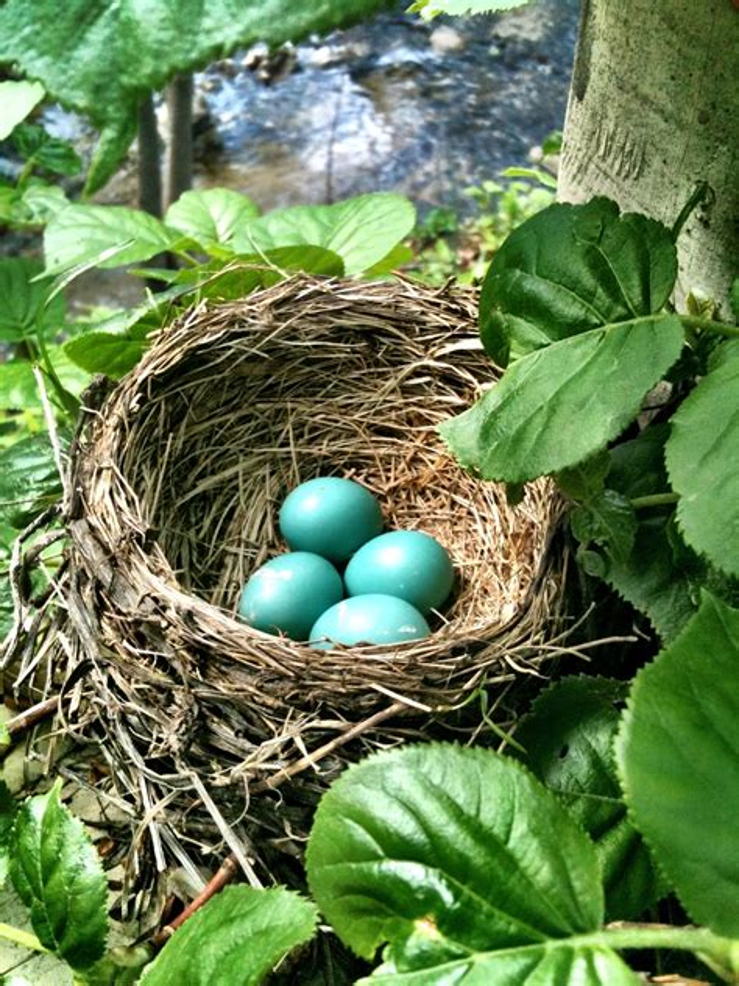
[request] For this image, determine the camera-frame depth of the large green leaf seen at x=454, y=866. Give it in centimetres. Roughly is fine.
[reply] Depth: 28 centimetres.
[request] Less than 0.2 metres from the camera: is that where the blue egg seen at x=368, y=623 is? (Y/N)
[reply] N.
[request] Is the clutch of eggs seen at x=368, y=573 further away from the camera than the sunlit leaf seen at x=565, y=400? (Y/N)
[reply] Y.
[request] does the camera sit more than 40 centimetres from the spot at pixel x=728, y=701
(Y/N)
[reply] N.
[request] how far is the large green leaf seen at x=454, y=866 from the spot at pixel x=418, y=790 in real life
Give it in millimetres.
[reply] Roughly 14 millimetres in a straight line.
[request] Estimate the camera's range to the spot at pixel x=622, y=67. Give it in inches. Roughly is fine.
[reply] The depth is 14 inches.
